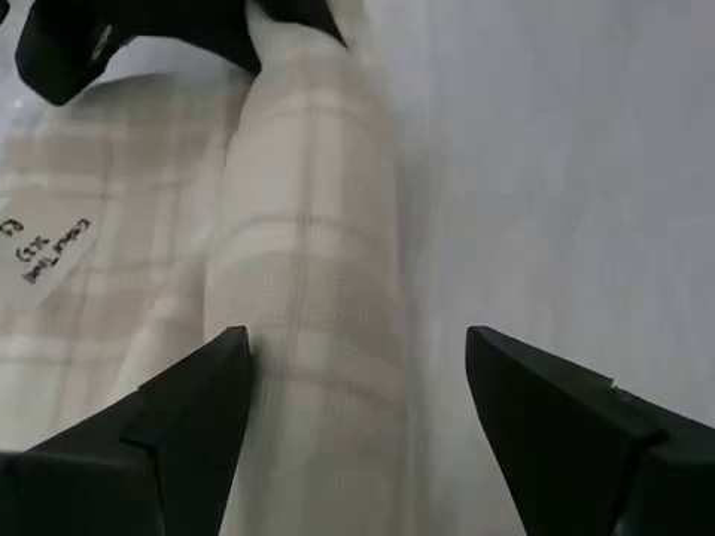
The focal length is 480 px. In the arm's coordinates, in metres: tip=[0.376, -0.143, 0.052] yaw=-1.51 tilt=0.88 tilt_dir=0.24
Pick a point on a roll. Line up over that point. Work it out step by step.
Roll: pixel (318, 298)
Where the gripper would land: (382, 414)
Gap right in the image ≈ -0.009 m
Gap up in the image ≈ 0.016 m
Image right, in the arm's axes = (cos(yaw), sin(yaw)) = (cos(-1.51), sin(-1.51)) = (0.061, -0.998)
Image up, in the arm's axes = (-sin(yaw), cos(yaw)) = (0.998, 0.061)
Move = gap right * image right + gap up * image up = -0.009 * (0.061, -0.998) + 0.016 * (0.998, 0.061) = (0.015, 0.010) m
Target = tip + move = (0.376, -0.143) + (0.015, 0.010) = (0.391, -0.133) m
Distance to move = sqrt(0.015^2 + 0.010^2) = 0.018 m
Already lined up (within 0.02 m)? 0.018 < 0.02, so yes
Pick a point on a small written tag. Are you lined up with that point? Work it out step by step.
Small written tag: pixel (35, 249)
Where the gripper would land: (382, 414)
Gap right in the image ≈ -0.143 m
Gap up in the image ≈ 0.075 m
Image right, in the arm's axes = (cos(yaw), sin(yaw)) = (cos(-1.51), sin(-1.51)) = (0.061, -0.998)
Image up, in the arm's axes = (-sin(yaw), cos(yaw)) = (0.998, 0.061)
Move = gap right * image right + gap up * image up = -0.143 * (0.061, -0.998) + 0.075 * (0.998, 0.061) = (0.066, 0.147) m
Target = tip + move = (0.376, -0.143) + (0.066, 0.147) = (0.442, 0.004) m
Distance to move = sqrt(0.066^2 + 0.147^2) = 0.161 m
Lined up (within 0.02 m)? 0.161 >= 0.02, so no
